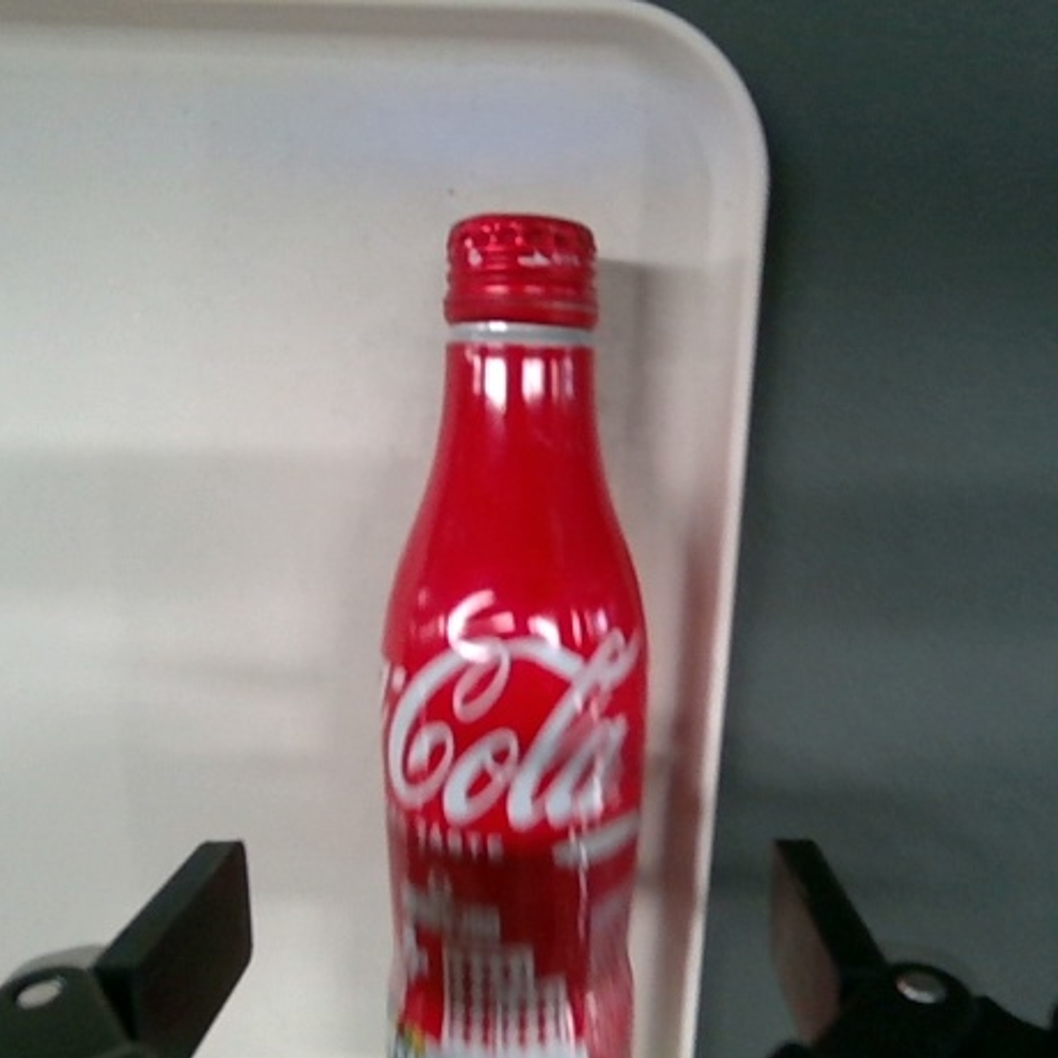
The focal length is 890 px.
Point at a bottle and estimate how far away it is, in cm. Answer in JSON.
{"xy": [516, 638], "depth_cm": 15.0}
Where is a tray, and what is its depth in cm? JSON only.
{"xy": [127, 240], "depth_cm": 19.2}
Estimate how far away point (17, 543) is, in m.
0.20
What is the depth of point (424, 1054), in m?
0.17
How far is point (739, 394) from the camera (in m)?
0.19
